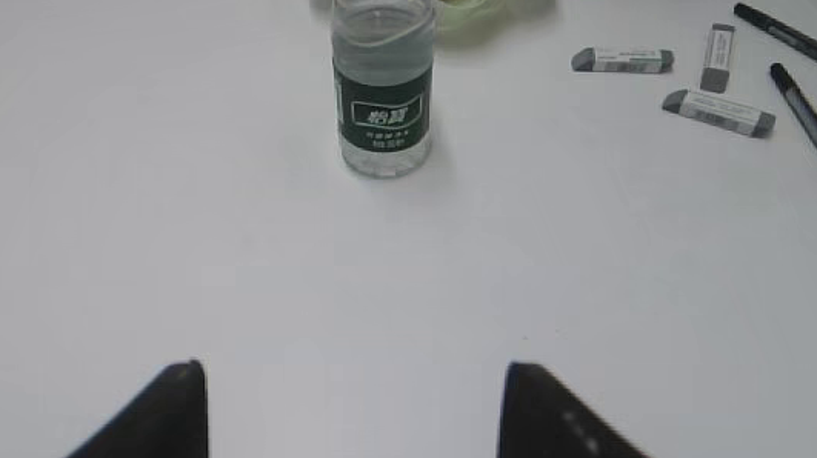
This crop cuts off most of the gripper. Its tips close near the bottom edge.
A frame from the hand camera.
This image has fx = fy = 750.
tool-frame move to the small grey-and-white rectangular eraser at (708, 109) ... 23.4 cm right, 3.7 cm down, 38.1 cm forward
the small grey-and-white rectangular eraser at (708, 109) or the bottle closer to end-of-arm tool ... the bottle
